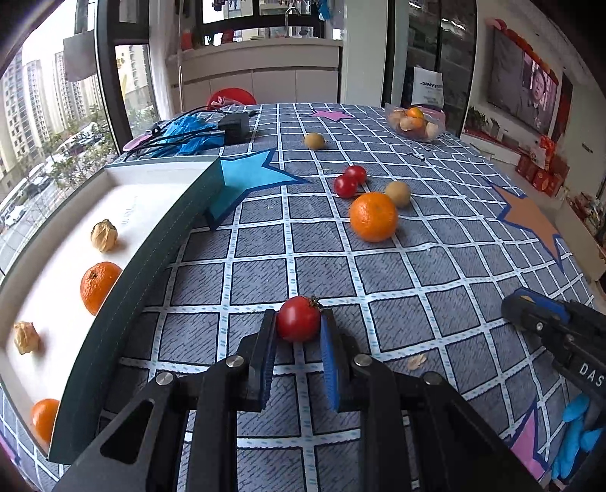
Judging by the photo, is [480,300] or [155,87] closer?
[480,300]

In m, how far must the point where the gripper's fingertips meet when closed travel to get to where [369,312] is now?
0.043

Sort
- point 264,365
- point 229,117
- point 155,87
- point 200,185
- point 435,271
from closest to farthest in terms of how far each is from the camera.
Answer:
point 264,365, point 435,271, point 200,185, point 229,117, point 155,87

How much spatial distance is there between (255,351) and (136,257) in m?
0.096

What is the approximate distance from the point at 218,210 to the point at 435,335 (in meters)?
0.198

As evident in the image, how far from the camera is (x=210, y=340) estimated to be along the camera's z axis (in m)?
0.120

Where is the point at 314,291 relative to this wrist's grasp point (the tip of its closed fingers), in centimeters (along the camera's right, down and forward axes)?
(1.0, -1.5, 1.2)

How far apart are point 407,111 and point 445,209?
0.981ft

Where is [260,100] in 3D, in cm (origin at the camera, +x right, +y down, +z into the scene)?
(-24.7, -103.1, 125.6)

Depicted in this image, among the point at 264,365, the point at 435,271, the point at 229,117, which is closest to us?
the point at 264,365

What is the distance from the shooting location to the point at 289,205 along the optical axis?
0.661 feet

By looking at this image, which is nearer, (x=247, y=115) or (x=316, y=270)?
(x=316, y=270)

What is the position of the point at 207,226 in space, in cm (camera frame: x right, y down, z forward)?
(-7.6, -2.7, 18.6)

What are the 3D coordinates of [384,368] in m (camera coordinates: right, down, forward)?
(0.031, 0.039, 0.072)

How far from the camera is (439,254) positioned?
0.160m

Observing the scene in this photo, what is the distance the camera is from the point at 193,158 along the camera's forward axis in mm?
212

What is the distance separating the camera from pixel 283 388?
0.103m

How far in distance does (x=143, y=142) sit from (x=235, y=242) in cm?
40.0

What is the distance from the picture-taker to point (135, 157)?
1.033 ft

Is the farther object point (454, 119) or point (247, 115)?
point (454, 119)

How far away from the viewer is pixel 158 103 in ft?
3.765

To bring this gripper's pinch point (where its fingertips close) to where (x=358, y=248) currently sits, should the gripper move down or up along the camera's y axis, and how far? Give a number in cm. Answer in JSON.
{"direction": "up", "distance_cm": 4.2}

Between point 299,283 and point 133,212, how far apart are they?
0.193 meters

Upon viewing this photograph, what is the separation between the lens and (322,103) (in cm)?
51.5

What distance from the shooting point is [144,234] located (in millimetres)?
176

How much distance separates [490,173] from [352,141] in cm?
25.8

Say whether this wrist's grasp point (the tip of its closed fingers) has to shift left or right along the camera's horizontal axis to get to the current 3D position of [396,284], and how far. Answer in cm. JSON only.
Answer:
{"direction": "right", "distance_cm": 6.6}
